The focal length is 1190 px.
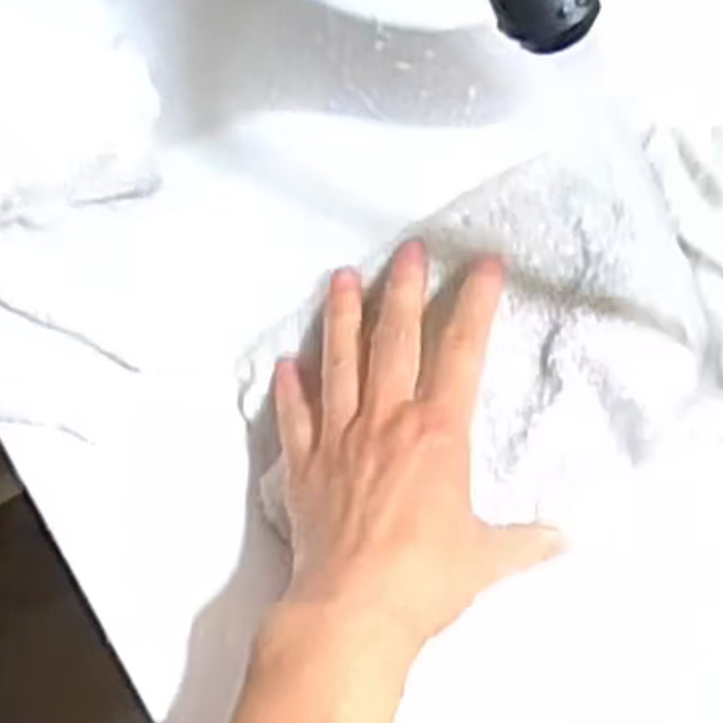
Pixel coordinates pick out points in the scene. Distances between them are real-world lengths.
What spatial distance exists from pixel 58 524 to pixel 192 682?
79 millimetres

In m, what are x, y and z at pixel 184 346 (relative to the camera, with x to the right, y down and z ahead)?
(-0.075, -0.005, 0.551)

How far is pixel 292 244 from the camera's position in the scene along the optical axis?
58.3cm

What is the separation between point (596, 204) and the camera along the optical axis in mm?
522

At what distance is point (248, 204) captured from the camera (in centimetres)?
57.2

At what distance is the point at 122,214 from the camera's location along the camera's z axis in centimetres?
54.7

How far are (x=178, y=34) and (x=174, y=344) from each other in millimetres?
129

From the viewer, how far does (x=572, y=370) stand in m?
0.518

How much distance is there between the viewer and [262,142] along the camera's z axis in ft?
1.859

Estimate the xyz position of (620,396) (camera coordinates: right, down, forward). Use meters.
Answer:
(0.114, 0.015, 0.517)

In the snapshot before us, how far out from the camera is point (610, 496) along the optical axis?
1.693 feet

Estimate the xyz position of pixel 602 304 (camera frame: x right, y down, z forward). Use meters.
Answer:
(0.106, -0.025, 0.520)

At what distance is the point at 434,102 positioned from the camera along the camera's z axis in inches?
19.96

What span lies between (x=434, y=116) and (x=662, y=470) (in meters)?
0.180

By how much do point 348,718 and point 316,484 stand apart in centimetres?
10.9

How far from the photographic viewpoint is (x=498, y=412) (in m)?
0.528

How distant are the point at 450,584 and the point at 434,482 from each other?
1.56 inches

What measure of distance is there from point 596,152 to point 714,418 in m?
0.126
